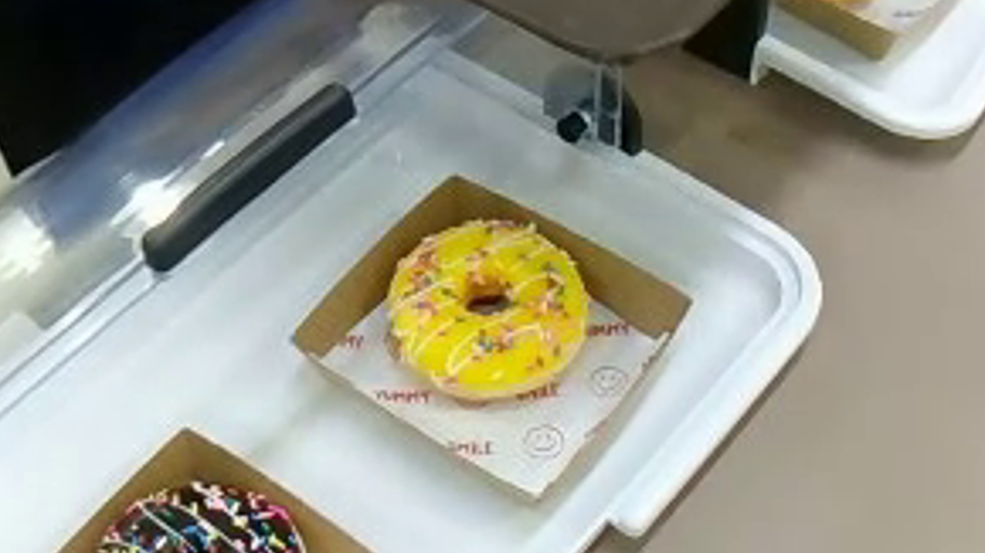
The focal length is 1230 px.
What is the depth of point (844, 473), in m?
0.534
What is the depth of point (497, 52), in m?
0.676
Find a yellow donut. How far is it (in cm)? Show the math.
Location: (490, 310)
Opposite edges: (388, 310), (589, 310)
Size in the image = 589 - 388 = 201 px
Real size ≈ 9.3 cm
Distance = focal length × real size / size in the image = 1230 × 9.3 / 201 = 56.9 cm
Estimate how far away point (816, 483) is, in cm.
53.3
